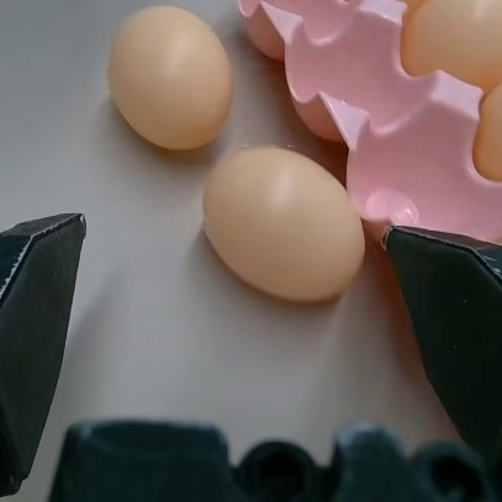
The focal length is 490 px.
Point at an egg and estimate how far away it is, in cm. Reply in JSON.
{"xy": [284, 225], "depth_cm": 12.3}
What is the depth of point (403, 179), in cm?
15.4
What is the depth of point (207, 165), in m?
0.163
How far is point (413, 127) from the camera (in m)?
0.154
